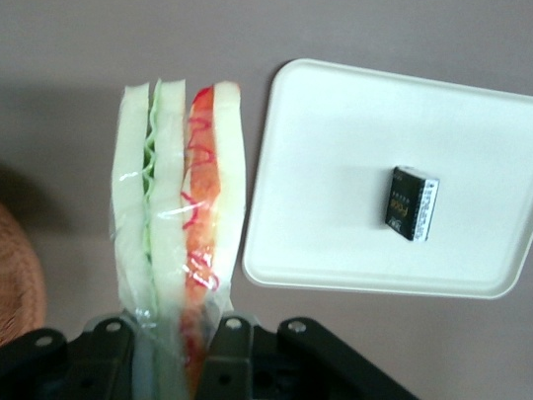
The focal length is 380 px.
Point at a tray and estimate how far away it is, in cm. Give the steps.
Position in the image: (340, 173)
Edges: (381, 292), (417, 78)
Apparent size = sqrt((417 - 381)**2 + (292 - 78)**2) = 217 px
Physical size ~ 26.8 cm
Distance = focal length * physical size / apparent size = 380 * 26.8 / 217 = 46.9 cm
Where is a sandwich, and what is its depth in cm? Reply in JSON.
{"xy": [179, 221], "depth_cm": 13.3}
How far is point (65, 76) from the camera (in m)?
0.389
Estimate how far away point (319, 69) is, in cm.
41.3
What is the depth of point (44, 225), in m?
0.422
